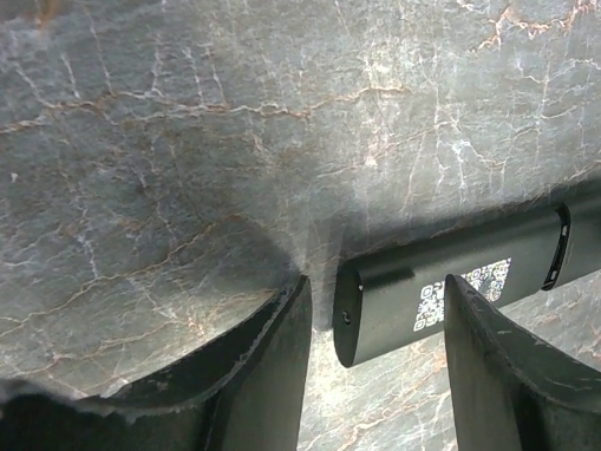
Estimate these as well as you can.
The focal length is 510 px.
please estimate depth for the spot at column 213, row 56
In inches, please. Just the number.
4.3
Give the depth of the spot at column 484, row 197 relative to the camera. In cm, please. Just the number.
17.0
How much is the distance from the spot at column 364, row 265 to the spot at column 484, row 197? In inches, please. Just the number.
2.1
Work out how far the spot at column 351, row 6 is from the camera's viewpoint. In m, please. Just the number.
0.115
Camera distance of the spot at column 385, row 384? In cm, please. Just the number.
20.0
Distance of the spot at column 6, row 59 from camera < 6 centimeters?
no
